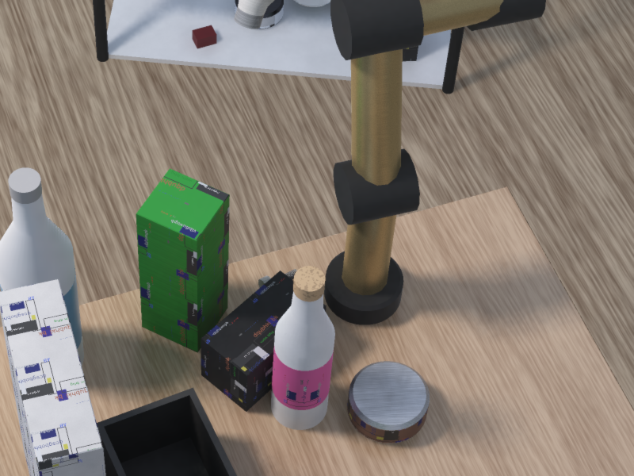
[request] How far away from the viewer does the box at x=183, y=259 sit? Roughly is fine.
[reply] 1.7 m.
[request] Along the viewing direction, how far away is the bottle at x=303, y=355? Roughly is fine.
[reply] 1.7 m.
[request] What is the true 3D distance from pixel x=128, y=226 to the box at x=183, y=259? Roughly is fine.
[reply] 1.0 m.
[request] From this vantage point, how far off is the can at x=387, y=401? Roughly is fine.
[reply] 1.8 m.
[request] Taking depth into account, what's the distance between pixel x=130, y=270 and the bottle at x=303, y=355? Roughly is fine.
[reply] 1.0 m.
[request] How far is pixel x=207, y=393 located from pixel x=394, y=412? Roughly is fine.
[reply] 0.2 m.
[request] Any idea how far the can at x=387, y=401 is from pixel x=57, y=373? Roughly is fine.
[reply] 0.4 m.
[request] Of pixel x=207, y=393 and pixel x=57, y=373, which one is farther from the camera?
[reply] Pixel x=207, y=393.
